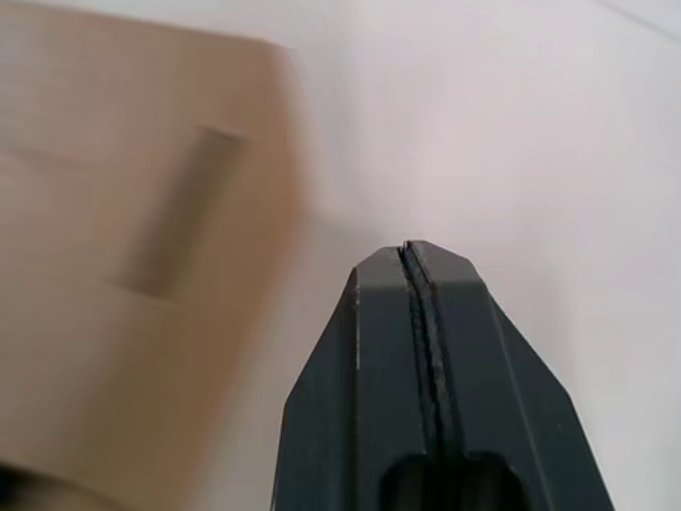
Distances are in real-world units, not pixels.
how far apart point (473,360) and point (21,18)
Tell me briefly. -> Straight line: 0.124 metres.
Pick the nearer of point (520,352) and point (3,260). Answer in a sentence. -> Pretty sure it's point (520,352).
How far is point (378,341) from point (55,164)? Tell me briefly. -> Best guess: 0.079 metres.
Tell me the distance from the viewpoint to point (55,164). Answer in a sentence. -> It's 0.113 metres away.
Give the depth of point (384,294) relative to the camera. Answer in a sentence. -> The camera is 0.072 metres from point (384,294).
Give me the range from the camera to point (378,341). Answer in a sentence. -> It's roughly 0.066 metres from the lens.
